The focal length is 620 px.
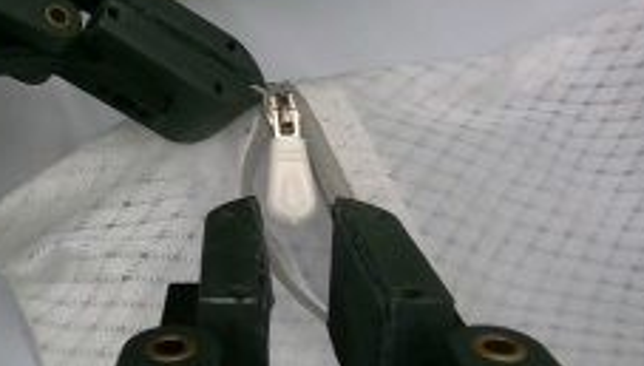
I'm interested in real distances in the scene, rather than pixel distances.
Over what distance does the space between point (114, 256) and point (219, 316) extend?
0.101 meters

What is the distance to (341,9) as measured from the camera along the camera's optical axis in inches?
8.61

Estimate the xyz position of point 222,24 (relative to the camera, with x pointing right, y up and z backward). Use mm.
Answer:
(-34, 54, -209)

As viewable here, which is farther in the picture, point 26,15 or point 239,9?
point 239,9

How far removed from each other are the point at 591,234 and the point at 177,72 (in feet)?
0.425

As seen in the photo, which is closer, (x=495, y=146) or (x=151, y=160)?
(x=151, y=160)

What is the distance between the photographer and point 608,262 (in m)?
0.186

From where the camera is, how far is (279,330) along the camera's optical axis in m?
0.165

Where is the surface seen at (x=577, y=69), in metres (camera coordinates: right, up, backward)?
(0.083, 0.037, -0.218)

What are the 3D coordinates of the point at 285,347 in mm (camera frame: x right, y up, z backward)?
(-10, -44, -163)

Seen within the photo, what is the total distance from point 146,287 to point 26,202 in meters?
0.038

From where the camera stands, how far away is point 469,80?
21.2 cm

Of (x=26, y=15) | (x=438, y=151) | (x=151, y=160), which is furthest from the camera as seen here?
(x=438, y=151)

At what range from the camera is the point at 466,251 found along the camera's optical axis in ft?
0.591

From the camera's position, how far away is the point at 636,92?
0.696 ft

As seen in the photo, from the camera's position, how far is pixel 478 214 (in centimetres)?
18.7

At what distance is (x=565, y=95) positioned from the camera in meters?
0.213

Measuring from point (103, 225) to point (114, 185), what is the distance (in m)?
0.011

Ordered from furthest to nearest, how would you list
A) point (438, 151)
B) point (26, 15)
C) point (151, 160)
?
1. point (438, 151)
2. point (151, 160)
3. point (26, 15)

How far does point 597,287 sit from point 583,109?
61 millimetres

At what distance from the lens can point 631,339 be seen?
0.176m
